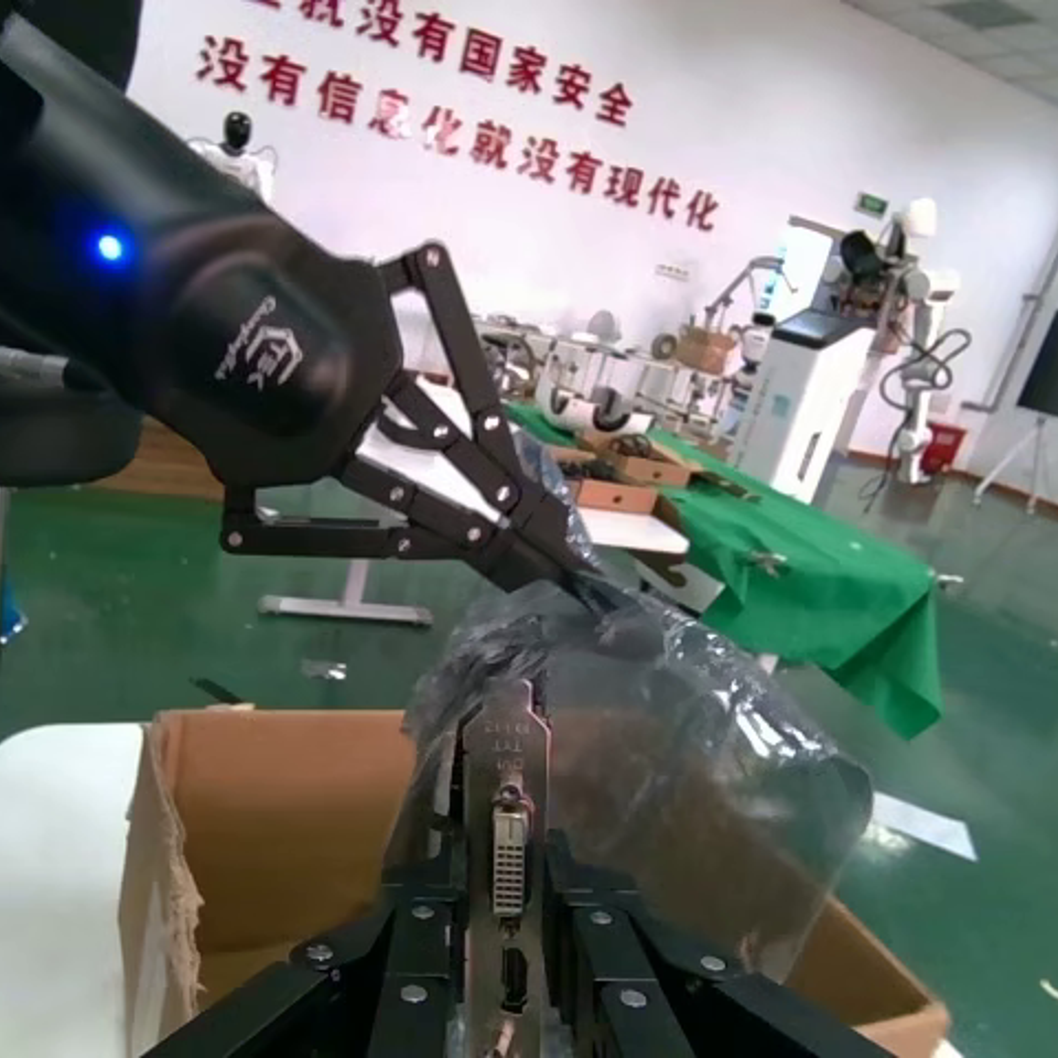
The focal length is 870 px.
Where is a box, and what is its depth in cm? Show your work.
Location: (704, 351)
Opposite edges: (677, 341), (728, 356)
Size in the image = √((728 - 677)² + (356 - 341)²) = 53 px
Physical size ≈ 36.9 cm
Distance = focal length × physical size / size in the image = 870 × 36.9 / 53 = 605.7 cm
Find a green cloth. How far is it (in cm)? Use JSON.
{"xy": [845, 607], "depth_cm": 177.4}
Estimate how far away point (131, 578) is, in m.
2.59
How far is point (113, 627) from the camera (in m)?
2.29
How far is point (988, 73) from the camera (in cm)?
735.4
